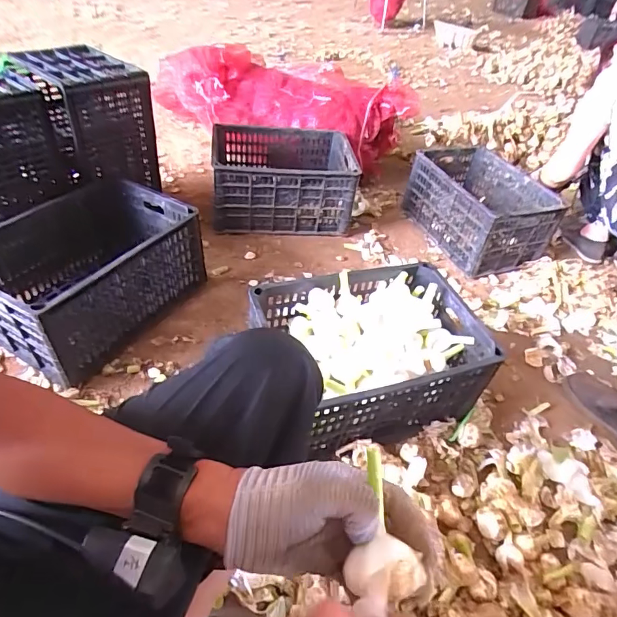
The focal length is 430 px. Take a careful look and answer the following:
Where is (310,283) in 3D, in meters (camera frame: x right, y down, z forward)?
(0.004, -0.053, 0.943)

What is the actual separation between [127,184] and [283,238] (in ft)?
1.611

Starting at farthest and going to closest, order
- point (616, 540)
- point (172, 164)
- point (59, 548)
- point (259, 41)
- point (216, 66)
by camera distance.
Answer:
point (259, 41)
point (172, 164)
point (216, 66)
point (616, 540)
point (59, 548)

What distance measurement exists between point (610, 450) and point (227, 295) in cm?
95.9

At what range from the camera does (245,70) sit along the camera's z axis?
1510 millimetres

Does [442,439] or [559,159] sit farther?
[559,159]

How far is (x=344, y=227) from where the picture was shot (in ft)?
4.726

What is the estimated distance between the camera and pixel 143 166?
1230 millimetres

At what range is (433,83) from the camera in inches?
100.54

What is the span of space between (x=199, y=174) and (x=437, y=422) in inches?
45.86

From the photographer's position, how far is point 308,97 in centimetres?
145.8

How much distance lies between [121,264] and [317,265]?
62.2 cm

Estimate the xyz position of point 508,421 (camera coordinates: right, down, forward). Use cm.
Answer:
(45.9, 25.9, 99.4)

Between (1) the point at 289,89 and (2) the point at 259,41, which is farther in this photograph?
(2) the point at 259,41

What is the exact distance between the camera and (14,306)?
76.7 centimetres

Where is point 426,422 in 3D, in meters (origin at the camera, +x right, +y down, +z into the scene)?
(0.250, 0.242, 0.919)

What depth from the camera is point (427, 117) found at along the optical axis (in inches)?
84.20

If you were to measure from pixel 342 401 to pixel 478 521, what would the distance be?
34.9cm

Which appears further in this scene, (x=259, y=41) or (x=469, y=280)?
(x=259, y=41)

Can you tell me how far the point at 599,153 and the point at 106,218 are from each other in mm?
1482

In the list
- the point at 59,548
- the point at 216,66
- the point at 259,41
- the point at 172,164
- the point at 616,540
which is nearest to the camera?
the point at 59,548

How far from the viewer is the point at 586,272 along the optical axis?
133.5 cm

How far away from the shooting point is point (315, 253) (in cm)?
138.3
